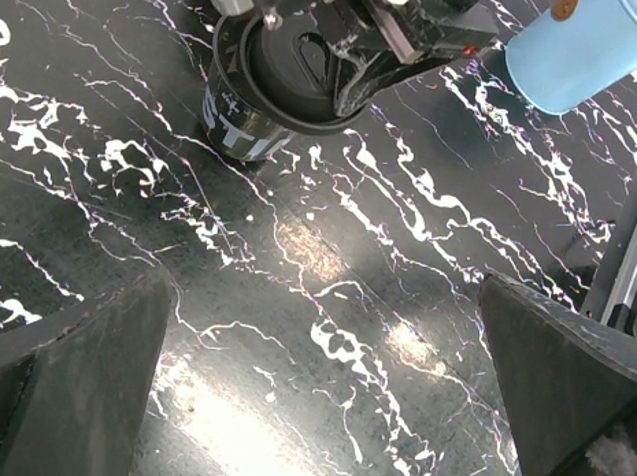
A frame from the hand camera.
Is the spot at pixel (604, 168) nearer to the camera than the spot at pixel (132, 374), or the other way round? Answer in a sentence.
The spot at pixel (132, 374) is in front.
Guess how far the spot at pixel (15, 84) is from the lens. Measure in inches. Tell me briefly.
Depth: 13.8 inches.
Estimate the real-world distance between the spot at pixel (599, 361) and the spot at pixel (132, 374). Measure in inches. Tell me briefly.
Estimated: 3.8 inches.
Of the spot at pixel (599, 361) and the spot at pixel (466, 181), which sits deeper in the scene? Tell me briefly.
Probably the spot at pixel (466, 181).
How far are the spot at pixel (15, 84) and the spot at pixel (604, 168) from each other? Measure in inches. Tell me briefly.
Close to 22.9 inches.
